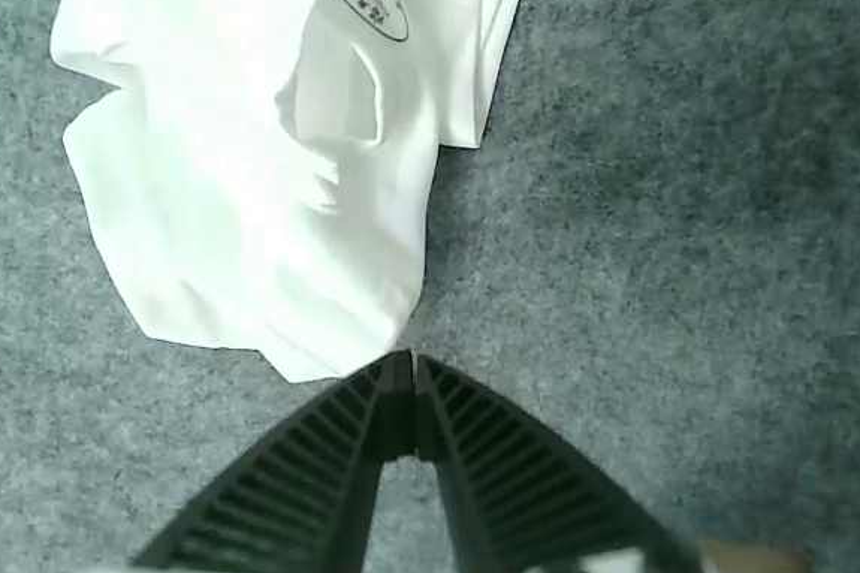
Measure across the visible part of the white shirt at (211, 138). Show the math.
Physical size ≈ 10.5 cm
Edge pixels: (65, 138), (480, 138)
Apparent size = 480 - 65 = 415 px
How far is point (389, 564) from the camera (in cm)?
22.5
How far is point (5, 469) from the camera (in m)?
0.237
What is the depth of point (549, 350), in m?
0.204
